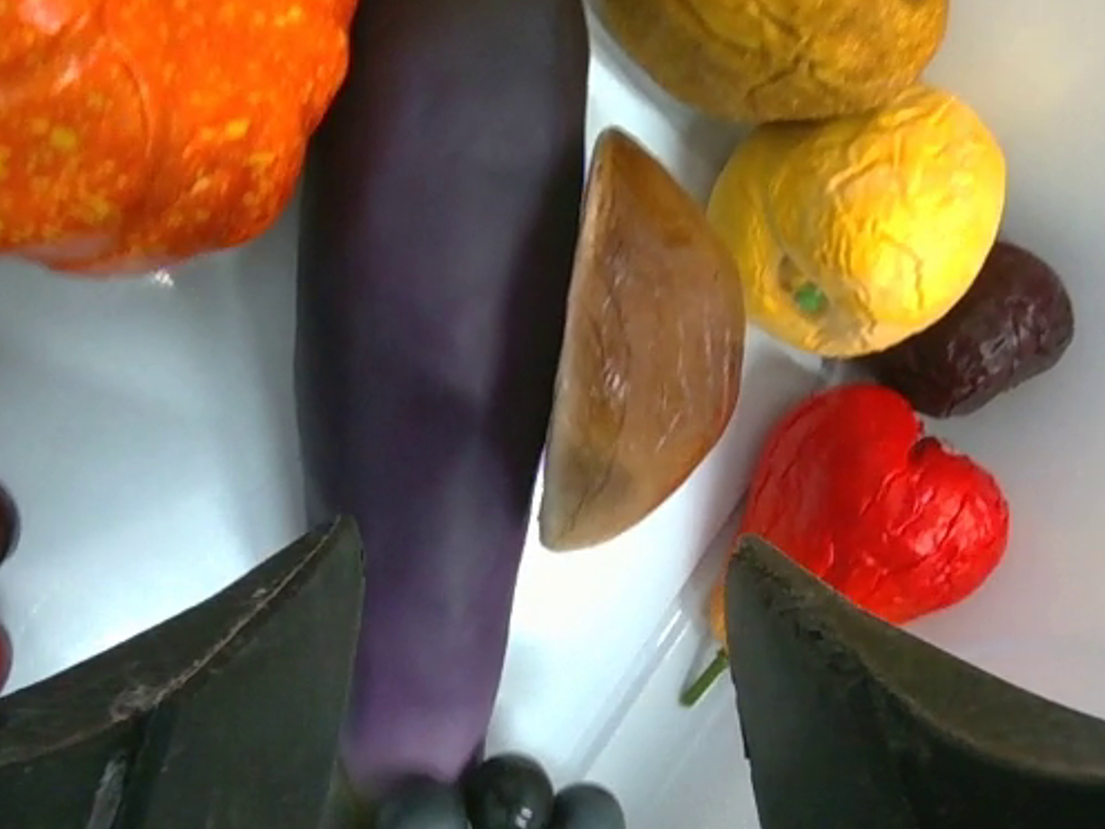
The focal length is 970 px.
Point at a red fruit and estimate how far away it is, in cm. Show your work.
Pixel: (872, 504)
Edge pixels: (776, 433), (990, 573)
Apparent size = √((990 − 776)² + (573 − 433)²) = 256 px
Real size ≈ 5.8 cm
Depth = focal length × real size / apparent size = 970 × 5.8 / 256 = 22.0 cm
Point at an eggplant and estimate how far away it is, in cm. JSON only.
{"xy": [439, 203], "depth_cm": 15.6}
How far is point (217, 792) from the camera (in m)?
0.091
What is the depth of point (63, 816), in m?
0.064
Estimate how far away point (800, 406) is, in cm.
23.7
